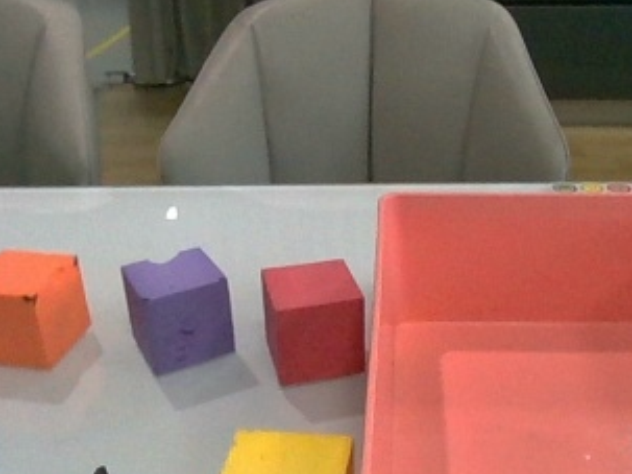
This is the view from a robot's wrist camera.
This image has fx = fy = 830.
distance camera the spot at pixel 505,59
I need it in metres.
1.018 metres.

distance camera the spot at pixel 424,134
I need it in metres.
1.073 metres.

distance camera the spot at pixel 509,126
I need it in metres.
1.007 metres.

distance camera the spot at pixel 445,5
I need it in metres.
1.051 metres.

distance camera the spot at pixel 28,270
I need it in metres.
0.598 metres.

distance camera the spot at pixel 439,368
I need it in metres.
0.571 metres.

